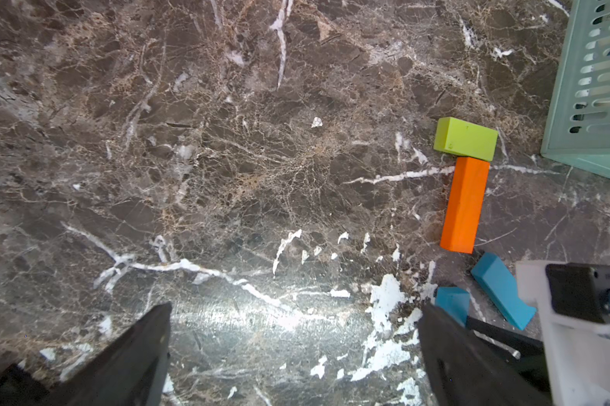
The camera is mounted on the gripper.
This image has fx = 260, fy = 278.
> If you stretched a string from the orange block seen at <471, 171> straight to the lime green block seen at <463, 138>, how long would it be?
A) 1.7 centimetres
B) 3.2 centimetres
B
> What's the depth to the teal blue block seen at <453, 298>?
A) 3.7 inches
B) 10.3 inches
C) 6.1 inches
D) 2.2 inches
B
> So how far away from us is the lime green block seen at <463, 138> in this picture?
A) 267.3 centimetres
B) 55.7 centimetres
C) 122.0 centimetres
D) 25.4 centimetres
D
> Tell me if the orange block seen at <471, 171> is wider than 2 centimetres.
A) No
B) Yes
B
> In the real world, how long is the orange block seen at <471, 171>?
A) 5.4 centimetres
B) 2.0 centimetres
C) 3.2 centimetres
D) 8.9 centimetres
D
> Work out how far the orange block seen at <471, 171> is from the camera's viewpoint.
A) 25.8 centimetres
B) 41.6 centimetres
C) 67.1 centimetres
A
